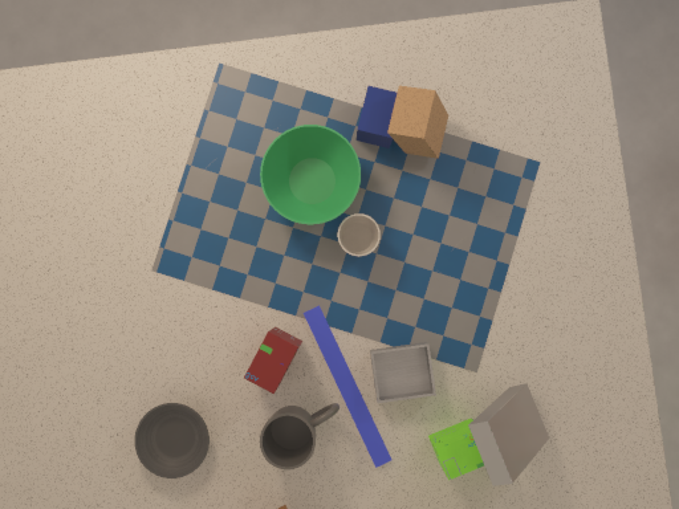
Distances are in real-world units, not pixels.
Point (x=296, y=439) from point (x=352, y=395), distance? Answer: 10 cm
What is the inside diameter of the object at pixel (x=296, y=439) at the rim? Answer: 7 cm
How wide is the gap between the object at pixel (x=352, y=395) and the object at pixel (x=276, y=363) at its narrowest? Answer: 2 cm
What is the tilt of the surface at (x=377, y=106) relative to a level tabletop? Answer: 0 deg
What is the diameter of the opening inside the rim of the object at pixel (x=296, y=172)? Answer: 13 cm
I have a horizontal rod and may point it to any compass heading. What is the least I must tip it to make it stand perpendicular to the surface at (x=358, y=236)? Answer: 90 deg
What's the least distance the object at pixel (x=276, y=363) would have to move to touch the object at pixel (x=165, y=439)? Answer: 9 cm
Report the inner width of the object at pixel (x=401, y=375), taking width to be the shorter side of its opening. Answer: 6 cm
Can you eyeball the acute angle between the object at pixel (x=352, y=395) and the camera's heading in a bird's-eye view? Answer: 27 deg
